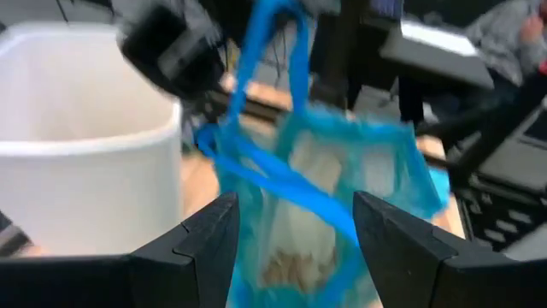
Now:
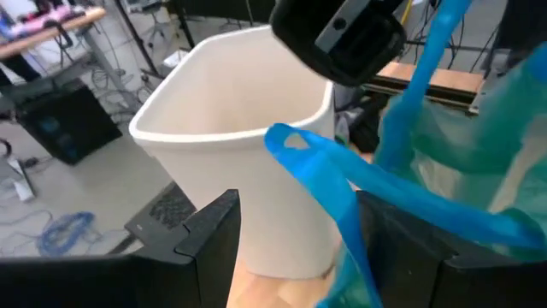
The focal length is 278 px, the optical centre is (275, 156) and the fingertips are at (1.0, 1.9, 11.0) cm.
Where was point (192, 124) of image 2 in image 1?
[12, 132]
